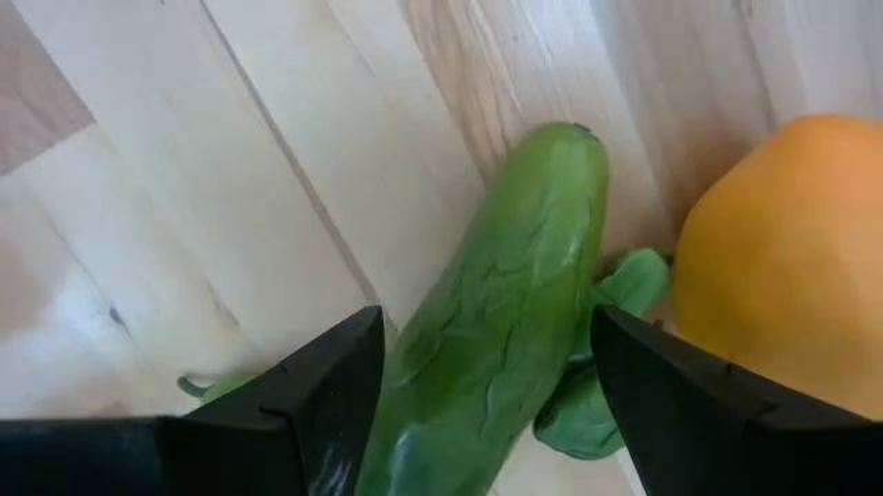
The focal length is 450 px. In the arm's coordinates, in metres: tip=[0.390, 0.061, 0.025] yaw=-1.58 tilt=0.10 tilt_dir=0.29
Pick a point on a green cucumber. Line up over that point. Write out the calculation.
Green cucumber: at (476, 363)
Where the gripper would land: (492, 326)
Offset right in the image ~ -0.004 m
Offset up in the image ~ -0.005 m
Image right, in the arm's axes = (cos(yaw), sin(yaw)) = (cos(-1.58), sin(-1.58)) = (-0.009, -1.000)
Image up, in the arm's axes = (-sin(yaw), cos(yaw)) = (1.000, -0.009)
Move = offset right * image right + offset up * image up = -0.004 * (-0.009, -1.000) + (-0.005) * (1.000, -0.009) = (-0.005, 0.004) m
New position = tip + move = (0.390, 0.061) + (-0.005, 0.004) = (0.385, 0.065) m
Distance to move = sqrt((-0.005)**2 + 0.004**2) = 0.006 m
Lined up already (within 0.02 m)? 0.006 < 0.02, so yes
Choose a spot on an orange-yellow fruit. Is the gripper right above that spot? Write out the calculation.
Orange-yellow fruit: at (780, 245)
Where the gripper would land: (492, 326)
Offset right in the image ~ 0.057 m
Offset up in the image ~ 0.024 m
Image right, in the arm's axes = (cos(yaw), sin(yaw)) = (cos(-1.58), sin(-1.58)) = (-0.009, -1.000)
Image up, in the arm's axes = (-sin(yaw), cos(yaw)) = (1.000, -0.009)
Move = offset right * image right + offset up * image up = 0.057 * (-0.009, -1.000) + 0.024 * (1.000, -0.009) = (0.023, -0.057) m
New position = tip + move = (0.390, 0.061) + (0.023, -0.057) = (0.413, 0.004) m
Distance to move = sqrt(0.023**2 + (-0.057)**2) = 0.061 m
Lined up (within 0.02 m)? 0.061 >= 0.02, so no
